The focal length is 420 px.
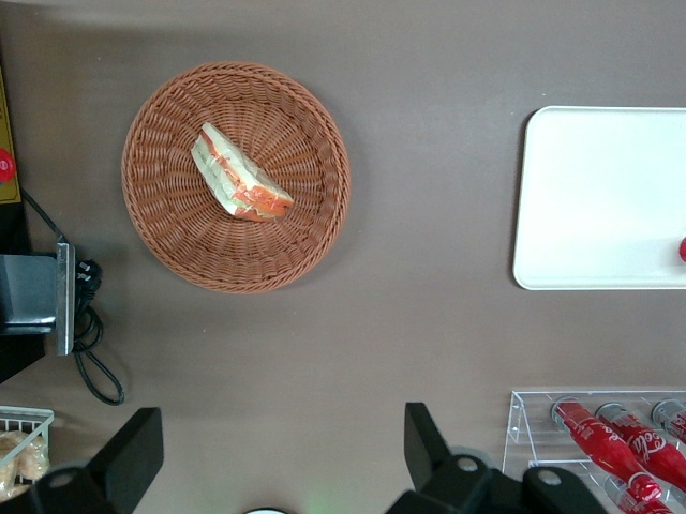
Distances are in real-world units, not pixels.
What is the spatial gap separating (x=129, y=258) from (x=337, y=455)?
44.9 centimetres

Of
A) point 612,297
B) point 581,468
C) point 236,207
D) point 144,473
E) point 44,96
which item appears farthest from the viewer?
point 581,468

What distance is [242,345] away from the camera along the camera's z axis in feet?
2.089

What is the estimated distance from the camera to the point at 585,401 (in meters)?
0.679

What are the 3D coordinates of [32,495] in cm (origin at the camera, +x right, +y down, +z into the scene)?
(-7.2, 5.3, 9.5)

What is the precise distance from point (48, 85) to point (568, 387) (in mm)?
886

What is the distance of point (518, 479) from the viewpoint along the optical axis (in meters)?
0.705

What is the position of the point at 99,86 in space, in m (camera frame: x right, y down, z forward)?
(-0.332, -0.237, 0.555)

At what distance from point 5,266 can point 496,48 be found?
0.714m

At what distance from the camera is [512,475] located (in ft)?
2.305

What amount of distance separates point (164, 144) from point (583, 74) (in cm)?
58.4

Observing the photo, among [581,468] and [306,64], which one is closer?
[306,64]

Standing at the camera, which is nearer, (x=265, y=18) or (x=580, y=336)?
(x=265, y=18)

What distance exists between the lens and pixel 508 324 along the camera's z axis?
2.123ft

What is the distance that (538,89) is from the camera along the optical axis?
57.7cm

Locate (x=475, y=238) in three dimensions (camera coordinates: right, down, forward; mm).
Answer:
(192, -36, 617)

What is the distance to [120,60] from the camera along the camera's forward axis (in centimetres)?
55.0

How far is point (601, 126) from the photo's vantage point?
0.589 metres

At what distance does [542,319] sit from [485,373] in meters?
0.123

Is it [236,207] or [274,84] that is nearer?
[236,207]

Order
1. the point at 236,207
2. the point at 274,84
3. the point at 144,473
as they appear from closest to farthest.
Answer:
1. the point at 144,473
2. the point at 236,207
3. the point at 274,84

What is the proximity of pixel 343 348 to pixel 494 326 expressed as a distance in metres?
0.238

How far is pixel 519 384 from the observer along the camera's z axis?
2.194 ft
